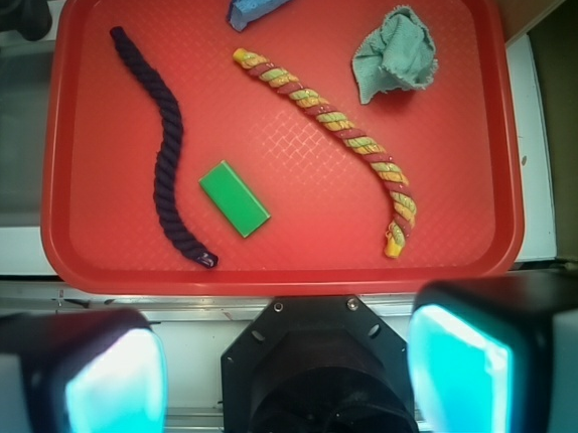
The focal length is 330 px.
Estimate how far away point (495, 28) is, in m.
0.29
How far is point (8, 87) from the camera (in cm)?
29.7
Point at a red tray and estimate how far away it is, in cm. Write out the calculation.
Pixel: (449, 133)
Endpoints: (48, 129), (512, 124)
Size in the image = √((512 − 48)² + (129 − 124)²) = 464 px
Physical size ≈ 41.3 cm
Distance = focal length × physical size / size in the image = 330 × 41.3 / 464 = 29.4 cm
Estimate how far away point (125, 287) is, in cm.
27.0
